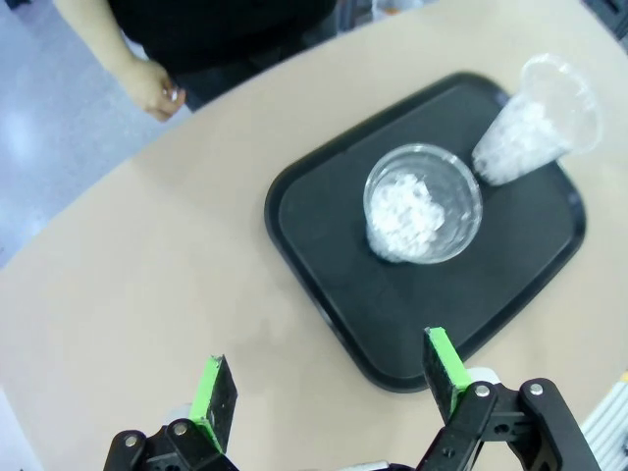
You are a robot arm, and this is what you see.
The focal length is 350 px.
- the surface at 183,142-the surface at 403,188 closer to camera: the surface at 403,188
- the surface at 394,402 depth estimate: 34 cm
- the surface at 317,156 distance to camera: 37 cm
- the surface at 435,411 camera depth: 34 cm
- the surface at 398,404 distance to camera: 34 cm
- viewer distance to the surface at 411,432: 34 cm
